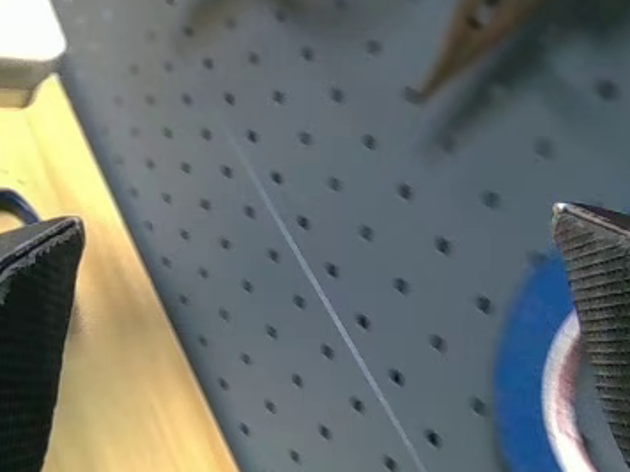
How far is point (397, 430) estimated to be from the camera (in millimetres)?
269

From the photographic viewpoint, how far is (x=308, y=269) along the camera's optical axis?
294 mm

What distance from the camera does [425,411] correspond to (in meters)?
0.258

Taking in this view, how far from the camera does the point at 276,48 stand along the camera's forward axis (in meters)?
0.290

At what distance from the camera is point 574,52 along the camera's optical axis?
20.2 cm

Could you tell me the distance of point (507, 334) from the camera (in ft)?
0.712

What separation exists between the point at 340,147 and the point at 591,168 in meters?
0.097

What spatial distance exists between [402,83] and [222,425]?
195mm

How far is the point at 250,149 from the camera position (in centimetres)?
31.1

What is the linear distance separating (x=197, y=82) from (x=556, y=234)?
10.06 inches

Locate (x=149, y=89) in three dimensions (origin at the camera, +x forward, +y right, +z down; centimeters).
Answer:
(36.8, -8.9, -7.9)

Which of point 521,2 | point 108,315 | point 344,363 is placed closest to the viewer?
point 521,2

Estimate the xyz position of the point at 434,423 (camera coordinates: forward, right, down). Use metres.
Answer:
(0.256, 0.042, 0.066)

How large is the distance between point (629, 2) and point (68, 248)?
6.52 inches

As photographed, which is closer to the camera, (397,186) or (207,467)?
(397,186)

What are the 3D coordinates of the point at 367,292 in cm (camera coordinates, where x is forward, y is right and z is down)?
(27.2, 2.0, 2.1)

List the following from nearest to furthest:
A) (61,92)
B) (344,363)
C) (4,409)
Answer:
1. (4,409)
2. (344,363)
3. (61,92)

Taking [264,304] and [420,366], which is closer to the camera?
[420,366]

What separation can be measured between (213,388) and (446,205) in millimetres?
171

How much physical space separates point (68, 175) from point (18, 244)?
12.67 inches

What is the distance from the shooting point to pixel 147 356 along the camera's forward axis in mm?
339

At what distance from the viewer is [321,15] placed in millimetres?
270

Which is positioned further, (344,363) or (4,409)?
(344,363)
